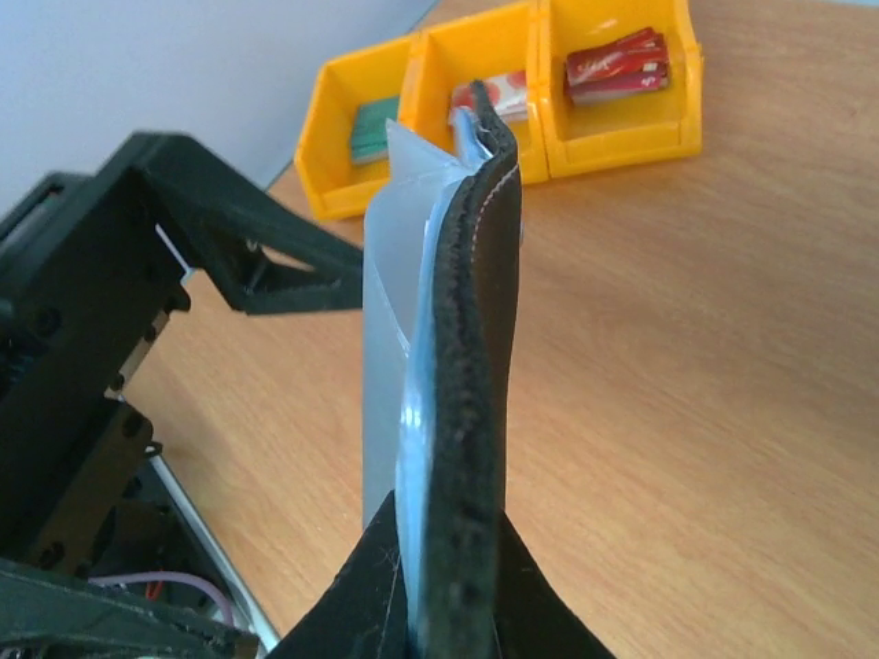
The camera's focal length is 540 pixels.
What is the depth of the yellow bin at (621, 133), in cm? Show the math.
True span: about 12.0 cm
Edges: (540, 88), (701, 86)
Apparent span = sqrt((701 - 540)^2 + (88 - 86)^2) = 161 px
Distance from the camera = focal length * true span / apparent span = 540 * 12.0 / 161 = 40.2 cm
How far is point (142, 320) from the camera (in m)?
0.172
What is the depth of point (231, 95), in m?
0.647
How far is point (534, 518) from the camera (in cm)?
37.2
